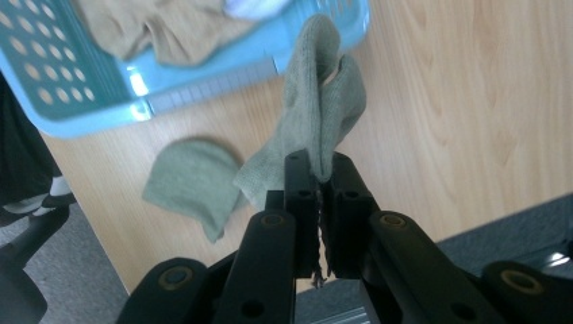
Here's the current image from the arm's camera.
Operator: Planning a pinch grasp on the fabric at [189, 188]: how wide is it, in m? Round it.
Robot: 0.08 meters
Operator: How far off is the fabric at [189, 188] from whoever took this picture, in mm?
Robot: 261 millimeters
